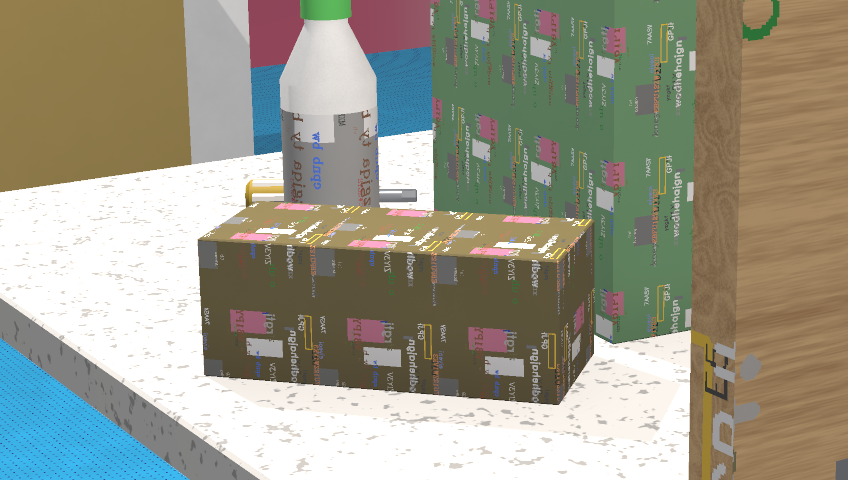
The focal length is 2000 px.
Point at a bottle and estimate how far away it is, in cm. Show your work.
Pixel: (329, 113)
Edge pixels: (281, 105), (376, 103)
Size in pixels = √((376 − 281)² + (105 − 103)²) = 95 px
Actual size ≈ 5.6 cm
Depth = focal length × actual size / size in pixels = 2000 × 5.6 / 95 = 117.9 cm
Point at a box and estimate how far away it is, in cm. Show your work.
Pixel: (399, 300)
Edge pixels: (200, 291), (593, 313)
Size in pixels = √((593 − 200)² + (313 − 291)²) = 394 px
Actual size ≈ 19.9 cm
Depth = focal length × actual size / size in pixels = 2000 × 19.9 / 394 = 101.0 cm
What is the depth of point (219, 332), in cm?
100.9
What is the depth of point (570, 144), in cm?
106.6
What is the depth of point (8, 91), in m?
3.901
